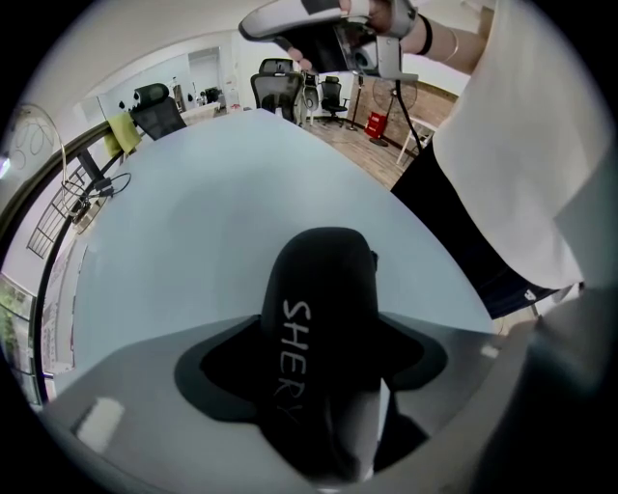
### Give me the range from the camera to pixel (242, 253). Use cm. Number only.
13

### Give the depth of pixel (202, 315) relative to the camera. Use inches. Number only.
4

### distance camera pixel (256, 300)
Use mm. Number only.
111

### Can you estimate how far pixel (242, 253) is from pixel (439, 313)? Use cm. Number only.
20

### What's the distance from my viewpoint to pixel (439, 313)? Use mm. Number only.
108

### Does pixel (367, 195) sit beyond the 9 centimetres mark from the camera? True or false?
true

